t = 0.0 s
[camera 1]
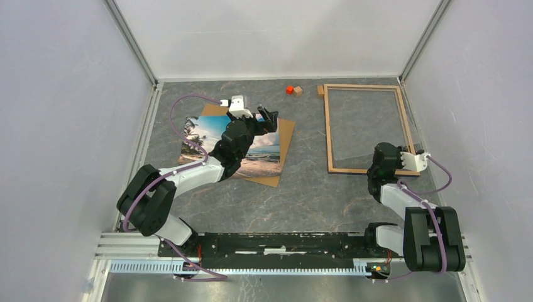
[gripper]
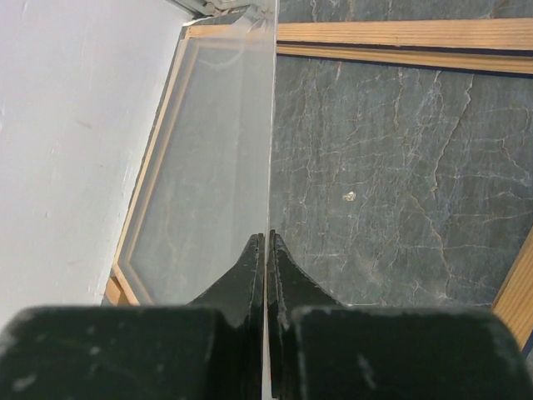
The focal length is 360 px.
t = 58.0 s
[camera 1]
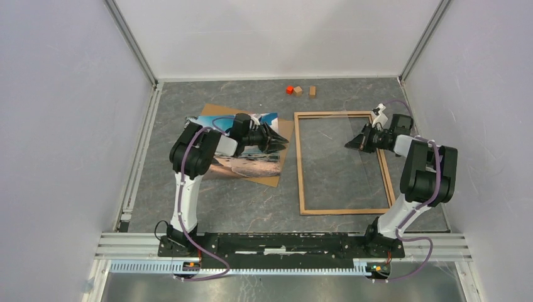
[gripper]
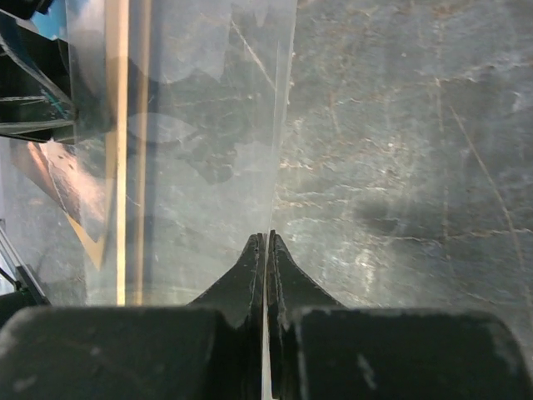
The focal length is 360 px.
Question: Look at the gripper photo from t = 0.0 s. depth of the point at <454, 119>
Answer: 19.9 centimeters

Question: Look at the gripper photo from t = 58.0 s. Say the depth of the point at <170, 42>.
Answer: 25.5 centimeters

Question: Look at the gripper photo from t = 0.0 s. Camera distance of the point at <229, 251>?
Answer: 33.4 centimeters

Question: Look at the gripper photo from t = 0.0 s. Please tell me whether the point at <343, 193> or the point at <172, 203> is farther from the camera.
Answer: The point at <172, 203>

